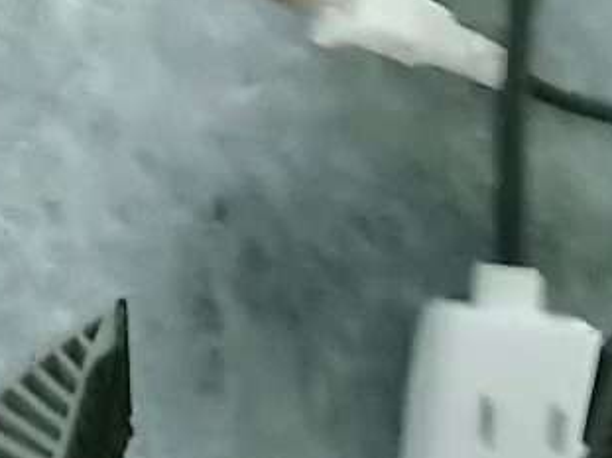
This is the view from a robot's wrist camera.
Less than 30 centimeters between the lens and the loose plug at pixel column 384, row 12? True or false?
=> true
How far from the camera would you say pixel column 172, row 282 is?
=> approx. 16.7 centimeters
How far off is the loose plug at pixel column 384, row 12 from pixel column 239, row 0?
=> approx. 3.2 centimeters
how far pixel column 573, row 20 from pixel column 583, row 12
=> approx. 0.3 centimeters
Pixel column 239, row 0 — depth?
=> approx. 17.3 centimeters
